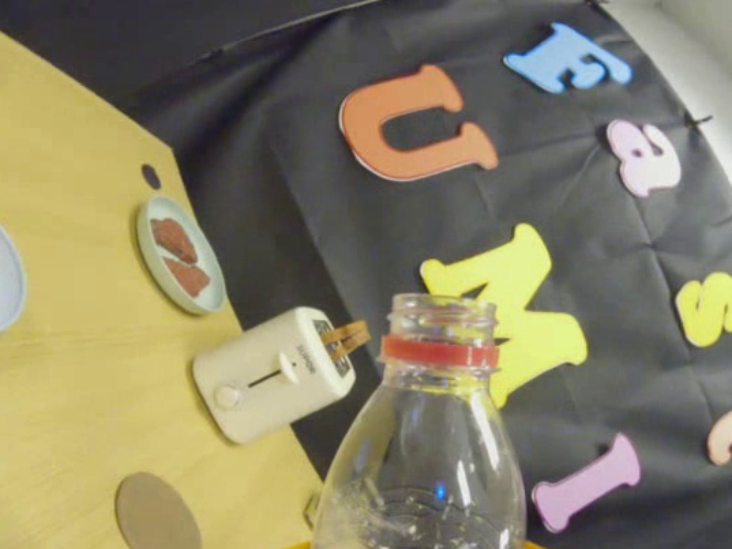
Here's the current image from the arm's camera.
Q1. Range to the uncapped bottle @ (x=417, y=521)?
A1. Approximately 8.7 cm

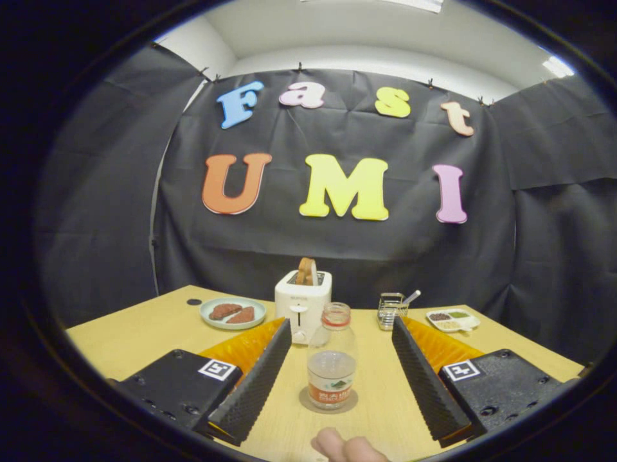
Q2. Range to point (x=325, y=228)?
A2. Approximately 78.3 cm

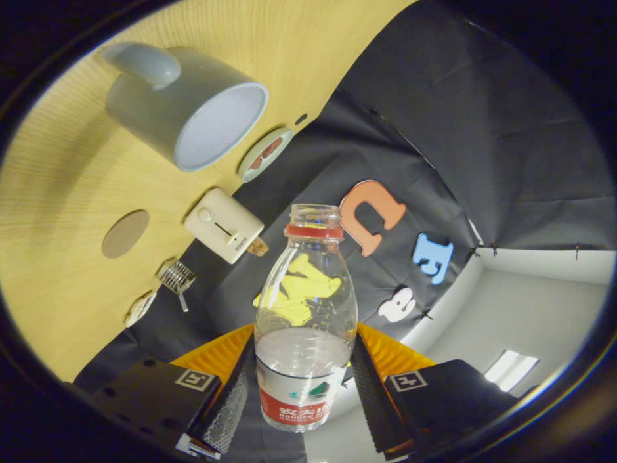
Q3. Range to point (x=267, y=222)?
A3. Approximately 83.1 cm

